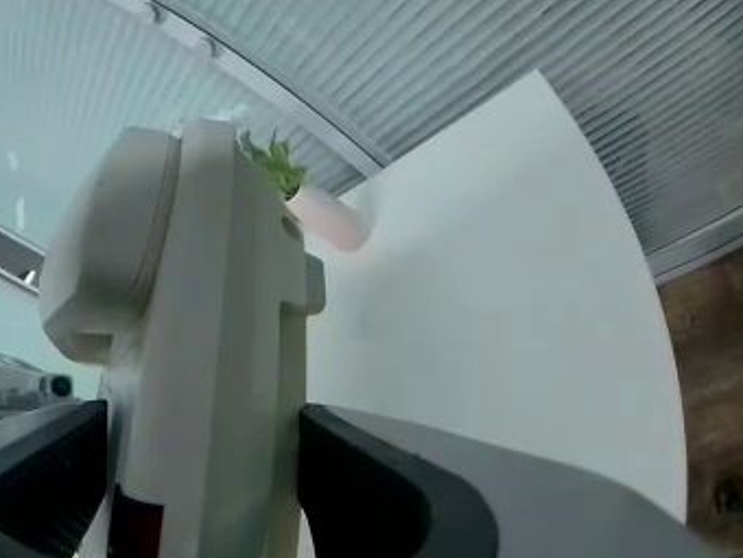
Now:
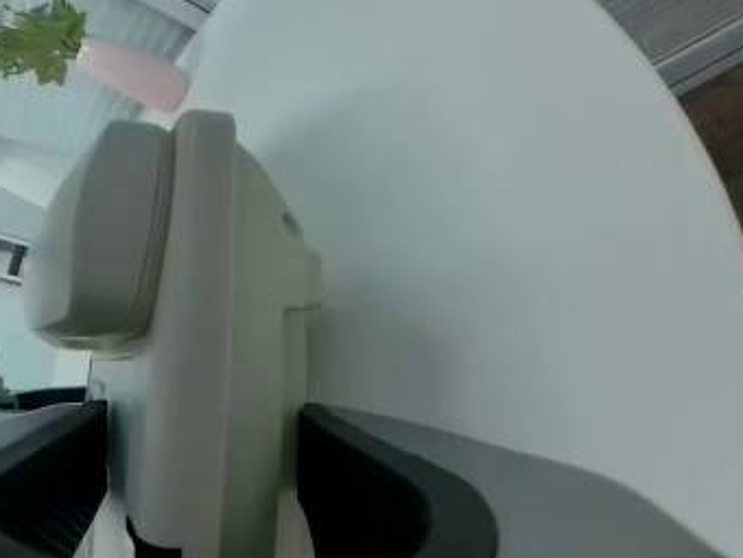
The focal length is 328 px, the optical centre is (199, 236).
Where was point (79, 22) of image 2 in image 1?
[296, 170]
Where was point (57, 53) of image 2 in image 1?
[271, 190]
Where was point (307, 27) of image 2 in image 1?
[501, 246]
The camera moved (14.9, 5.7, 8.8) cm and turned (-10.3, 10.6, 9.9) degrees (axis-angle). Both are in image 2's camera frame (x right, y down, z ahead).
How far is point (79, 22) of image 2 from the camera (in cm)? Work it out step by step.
In image 1: (296, 170)
Lens distortion: too large to triangulate
Depth ≈ 29.2 cm
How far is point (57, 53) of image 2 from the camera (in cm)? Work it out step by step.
In image 1: (271, 190)
Lens distortion: too large to triangulate
Depth ≈ 30.9 cm
